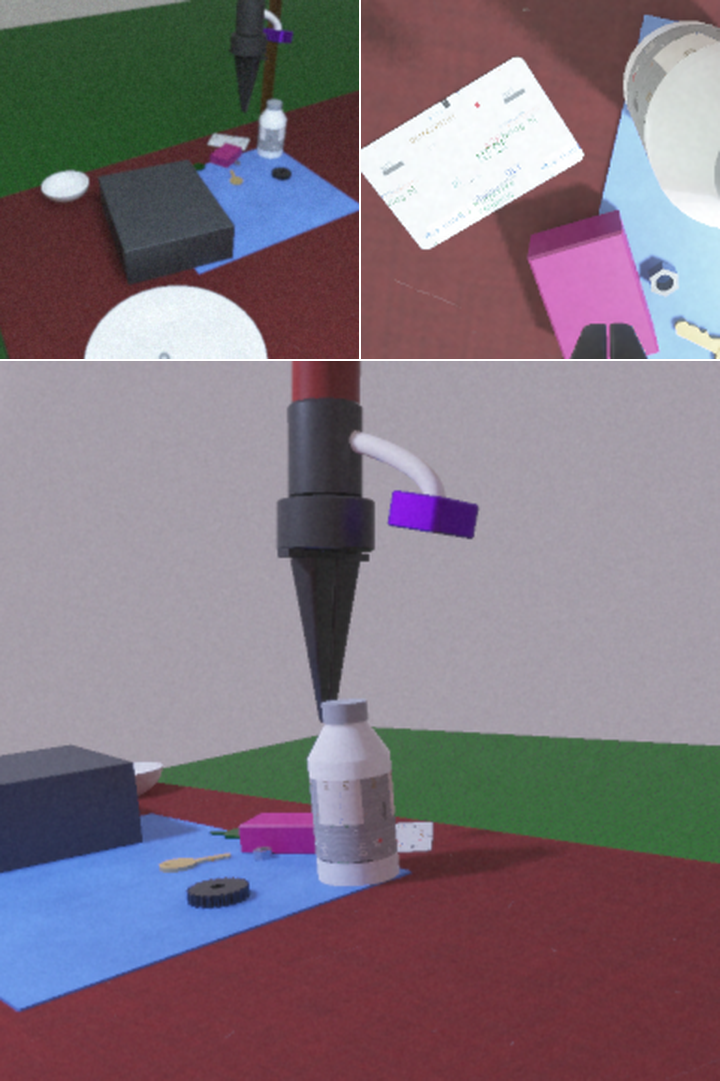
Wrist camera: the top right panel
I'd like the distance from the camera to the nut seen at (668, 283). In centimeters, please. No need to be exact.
25 cm
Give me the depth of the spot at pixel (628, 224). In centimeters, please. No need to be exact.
24 cm
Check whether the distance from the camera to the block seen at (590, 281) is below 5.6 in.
no
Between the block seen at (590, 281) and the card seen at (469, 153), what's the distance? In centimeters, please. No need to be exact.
8 cm
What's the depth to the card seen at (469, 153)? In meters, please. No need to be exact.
0.24 m
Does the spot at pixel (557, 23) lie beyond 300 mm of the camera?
no
